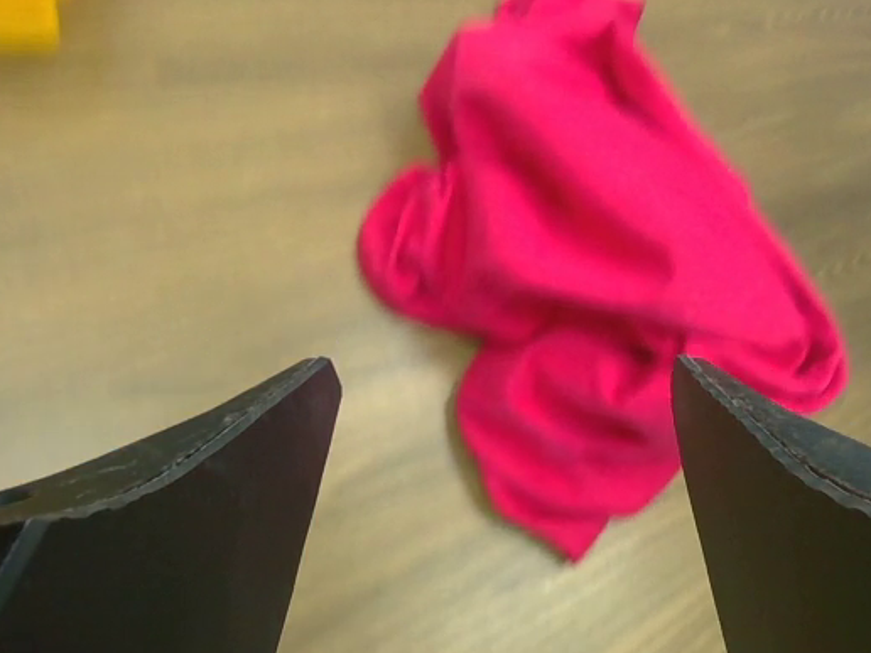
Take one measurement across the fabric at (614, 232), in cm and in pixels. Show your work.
True size ≈ 15.7 cm
Edges: (452, 330), (726, 166)
Size in pixels = √((726 − 452)² + (330 − 166)²) = 319 px
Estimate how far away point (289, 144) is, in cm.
32.8
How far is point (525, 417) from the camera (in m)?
0.30
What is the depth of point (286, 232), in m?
0.31
